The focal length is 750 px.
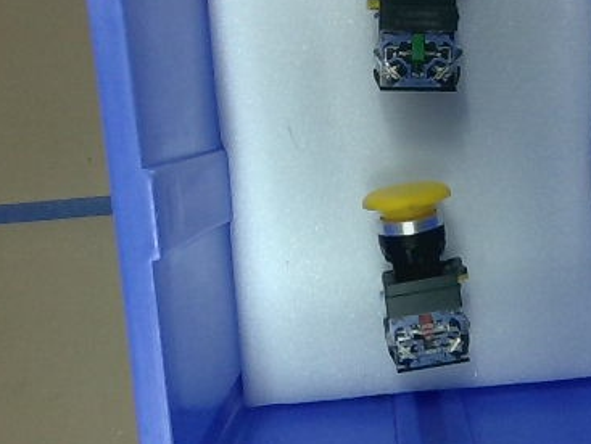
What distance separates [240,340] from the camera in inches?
14.01

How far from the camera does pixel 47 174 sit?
1.270 feet

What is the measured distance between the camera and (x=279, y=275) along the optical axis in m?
0.35

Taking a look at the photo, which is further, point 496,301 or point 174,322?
point 496,301

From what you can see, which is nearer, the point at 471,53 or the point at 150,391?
the point at 150,391

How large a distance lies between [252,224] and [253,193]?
14mm

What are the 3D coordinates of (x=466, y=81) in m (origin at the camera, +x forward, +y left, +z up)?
(0.331, -0.077, 0.064)

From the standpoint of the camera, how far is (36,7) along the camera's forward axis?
1.233 ft

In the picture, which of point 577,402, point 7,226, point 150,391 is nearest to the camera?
point 150,391

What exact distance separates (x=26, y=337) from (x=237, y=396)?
125mm

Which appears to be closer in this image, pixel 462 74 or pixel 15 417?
pixel 462 74

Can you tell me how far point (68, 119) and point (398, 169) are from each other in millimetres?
166

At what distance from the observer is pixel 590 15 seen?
320 millimetres

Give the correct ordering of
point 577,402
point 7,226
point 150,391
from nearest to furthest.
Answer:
point 150,391
point 577,402
point 7,226

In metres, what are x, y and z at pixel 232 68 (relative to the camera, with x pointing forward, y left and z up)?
(0.341, 0.028, 0.070)

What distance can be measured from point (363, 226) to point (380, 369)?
0.07m

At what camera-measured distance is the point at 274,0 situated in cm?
33.5

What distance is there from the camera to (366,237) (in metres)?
0.35

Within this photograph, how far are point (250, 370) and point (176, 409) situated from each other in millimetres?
98

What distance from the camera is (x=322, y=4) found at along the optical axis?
33.3 centimetres

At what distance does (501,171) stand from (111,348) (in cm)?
21.6

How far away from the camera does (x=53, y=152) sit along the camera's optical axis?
385mm

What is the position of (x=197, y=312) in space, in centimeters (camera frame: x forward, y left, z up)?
(29.2, 3.7, -3.5)
